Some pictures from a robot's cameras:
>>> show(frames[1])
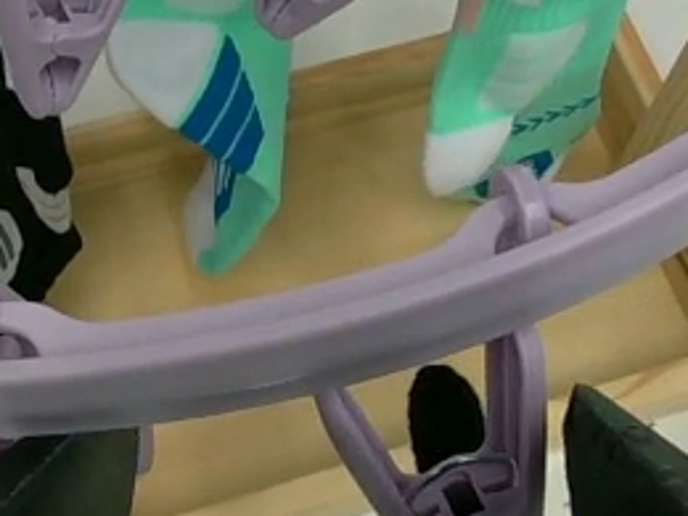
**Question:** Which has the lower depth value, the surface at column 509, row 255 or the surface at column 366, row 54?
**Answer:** the surface at column 509, row 255

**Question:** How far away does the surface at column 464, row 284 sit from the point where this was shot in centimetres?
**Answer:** approximately 10.4 cm

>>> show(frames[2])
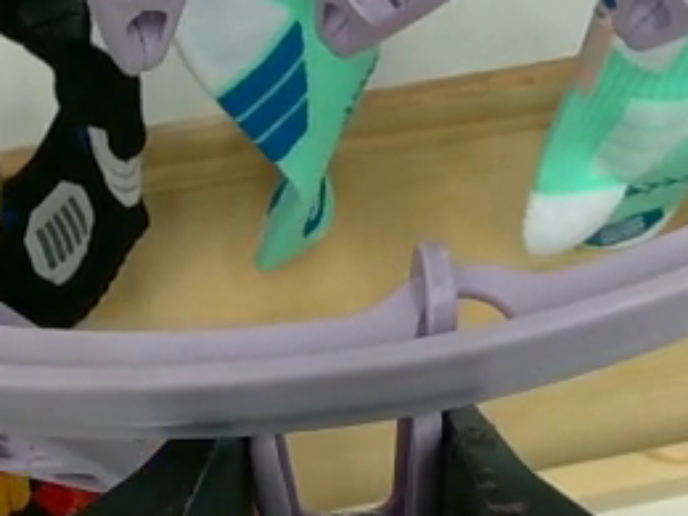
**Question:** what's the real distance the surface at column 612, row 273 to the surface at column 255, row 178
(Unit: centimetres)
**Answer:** approximately 49.1 cm

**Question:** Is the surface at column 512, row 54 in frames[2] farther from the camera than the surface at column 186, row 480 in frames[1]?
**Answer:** yes

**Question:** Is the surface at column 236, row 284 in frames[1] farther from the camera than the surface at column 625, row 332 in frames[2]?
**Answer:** yes

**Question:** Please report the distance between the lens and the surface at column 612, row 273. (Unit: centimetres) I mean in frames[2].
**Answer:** approximately 11.2 cm

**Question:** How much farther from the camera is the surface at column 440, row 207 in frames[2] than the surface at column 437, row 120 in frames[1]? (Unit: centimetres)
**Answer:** 16.3 cm

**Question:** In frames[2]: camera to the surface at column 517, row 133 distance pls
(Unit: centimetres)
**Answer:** approximately 60.6 cm

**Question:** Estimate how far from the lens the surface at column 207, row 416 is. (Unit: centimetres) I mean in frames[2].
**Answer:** approximately 11.2 cm

